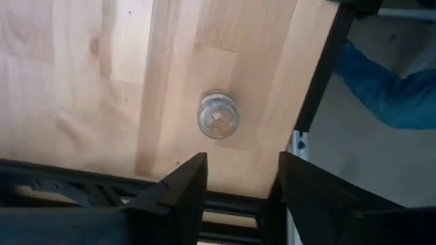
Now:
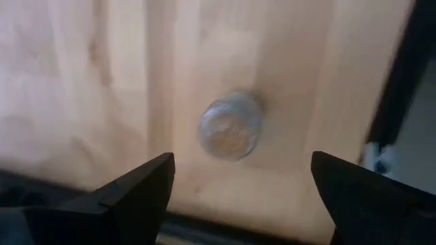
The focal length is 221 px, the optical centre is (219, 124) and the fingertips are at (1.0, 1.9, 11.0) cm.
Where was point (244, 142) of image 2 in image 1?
[230, 128]
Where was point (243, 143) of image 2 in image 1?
[230, 128]
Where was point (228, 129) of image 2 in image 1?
[221, 119]
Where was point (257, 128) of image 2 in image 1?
[237, 118]
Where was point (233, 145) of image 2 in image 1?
[223, 129]
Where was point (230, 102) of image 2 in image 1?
[220, 100]
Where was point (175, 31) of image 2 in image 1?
[175, 42]
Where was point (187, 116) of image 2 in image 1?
[176, 107]
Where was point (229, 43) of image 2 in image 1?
[216, 56]
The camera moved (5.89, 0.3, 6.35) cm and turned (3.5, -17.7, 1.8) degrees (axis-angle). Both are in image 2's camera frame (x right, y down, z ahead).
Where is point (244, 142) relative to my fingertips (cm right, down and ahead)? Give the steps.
Match in image 1: (230, 128)
Lens distortion: small
Without the rotation = (230, 128) rotated by (-3.5, 17.7, -1.8) degrees = (302, 141)
Parallax in x = 302 - 244 = 58 px
Pixels from centre = 302 - 219 = 83 px
Depth = (focal length · move right - pixels from centre · move ahead) / parallax = (221 · 5.89 - 83 · 6.35) / 58 = (1301.69 - 527.05) / 58 = 774.64 / 58 = 13.4 cm
Right of the camera = (x - centre x) · depth / focal length = (244 - 219) · 13.4 / 221 = 1.5 cm
Down from the camera = (y - centre y) · depth / focal length = (142 - 124) · 13.4 / 221 = 1.1 cm
Offset = (right, down, depth) - fingertips = (1.5, 1.1, 13.4) - (1.0, 1.9, 11.0) = (0.5, -0.8, 2.4) cm
Between the fingers? no
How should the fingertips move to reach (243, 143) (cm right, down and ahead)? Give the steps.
Match in image 1: (230, 128)
Lens distortion: small
Without the rotation = (230, 128) rotated by (-3.5, 17.7, -1.8) degrees = (302, 141)
Parallax in x = 302 - 243 = 59 px
Pixels from centre = 302 - 219 = 83 px
Depth = (focal length · move right - pixels from centre · move ahead) / parallax = (221 · 5.89 - 83 · 6.35) / 59 = (1301.69 - 527.05) / 59 = 774.64 / 59 = 13.1 cm
Right of the camera = (x - centre x) · depth / focal length = (243 - 219) · 13.1 / 221 = 1.4 cm
Down from the camera = (y - centre y) · depth / focal length = (143 - 124) · 13.1 / 221 = 1.1 cm
Offset = (right, down, depth) - fingertips = (1.4, 1.1, 13.1) - (1.0, 1.9, 11.0) = (0.4, -0.8, 2.1) cm
Between the fingers? no
